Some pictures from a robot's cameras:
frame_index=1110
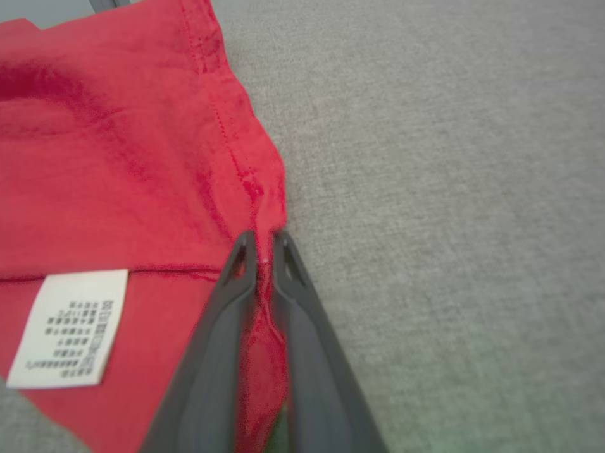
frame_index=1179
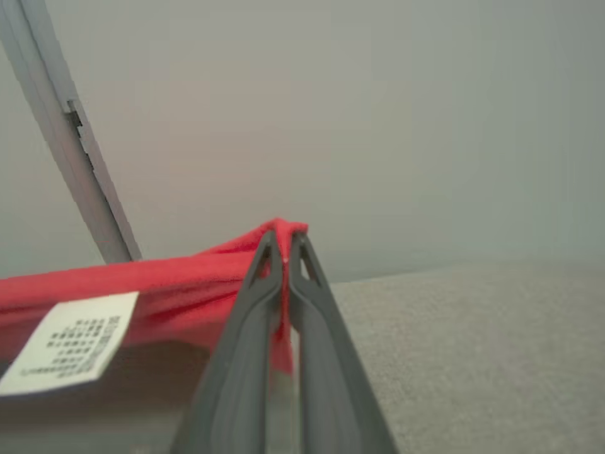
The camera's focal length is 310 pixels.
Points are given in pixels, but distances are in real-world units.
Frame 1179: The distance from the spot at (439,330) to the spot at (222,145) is 35.0 centimeters.
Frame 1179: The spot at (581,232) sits 55.6 centimeters from the camera.
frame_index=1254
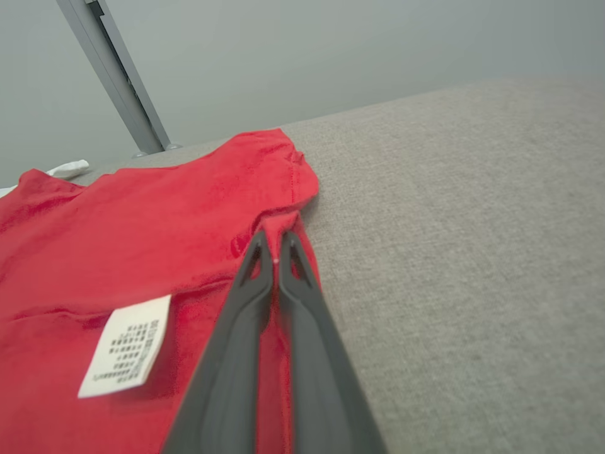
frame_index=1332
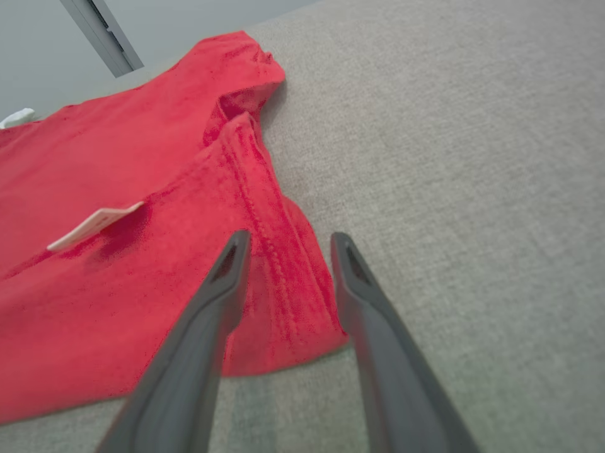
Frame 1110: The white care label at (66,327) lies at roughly 7.8 centimeters from the camera.
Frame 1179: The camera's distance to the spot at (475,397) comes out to 16.9 centimeters.
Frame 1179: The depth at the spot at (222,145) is 42.7 centimeters.
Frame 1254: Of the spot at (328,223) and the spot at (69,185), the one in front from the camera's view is the spot at (328,223).
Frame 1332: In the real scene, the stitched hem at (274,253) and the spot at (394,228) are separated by 4.7 centimeters, point to point.
